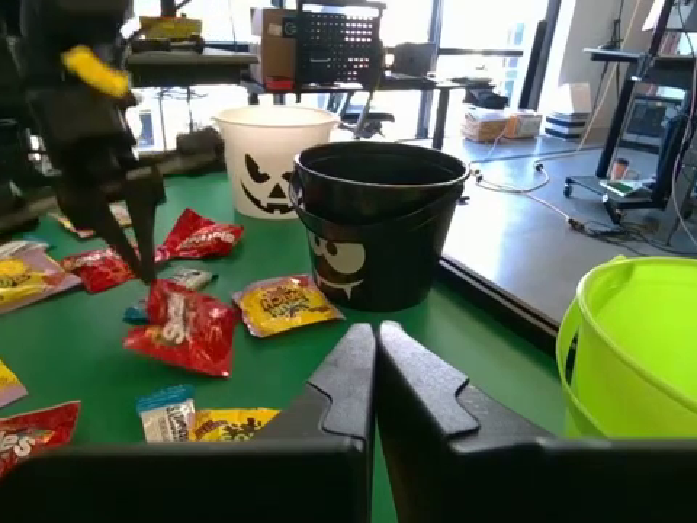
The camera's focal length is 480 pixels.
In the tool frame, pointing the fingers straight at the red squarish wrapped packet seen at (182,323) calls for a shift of 11.9 centimeters left and 10.1 centimeters down.
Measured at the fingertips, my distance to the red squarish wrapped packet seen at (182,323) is 25.6 centimeters.
